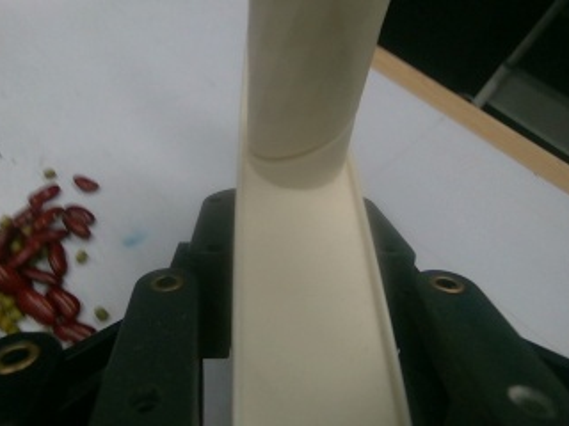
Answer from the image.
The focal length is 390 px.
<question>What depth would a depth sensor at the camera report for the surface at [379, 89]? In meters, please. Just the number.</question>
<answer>0.326</answer>
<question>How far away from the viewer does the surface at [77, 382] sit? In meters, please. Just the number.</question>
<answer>0.062</answer>
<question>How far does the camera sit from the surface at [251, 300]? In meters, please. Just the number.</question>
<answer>0.075</answer>
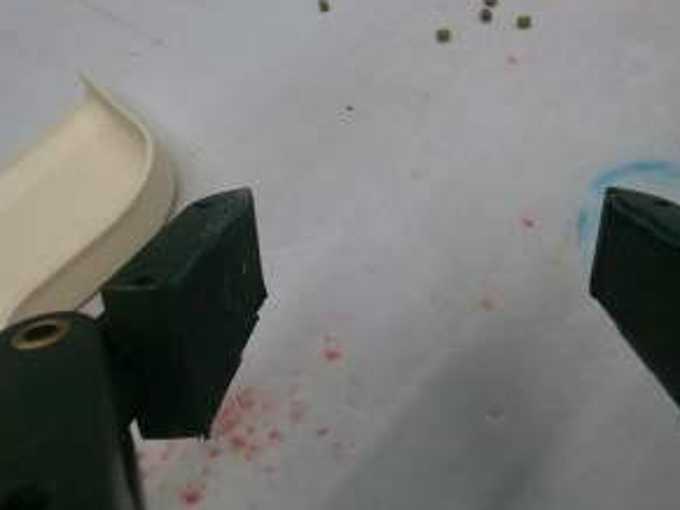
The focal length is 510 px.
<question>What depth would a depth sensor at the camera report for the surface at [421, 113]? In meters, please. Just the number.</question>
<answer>0.180</answer>
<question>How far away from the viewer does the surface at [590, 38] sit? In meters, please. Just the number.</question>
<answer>0.174</answer>
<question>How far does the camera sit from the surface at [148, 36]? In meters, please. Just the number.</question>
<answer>0.262</answer>
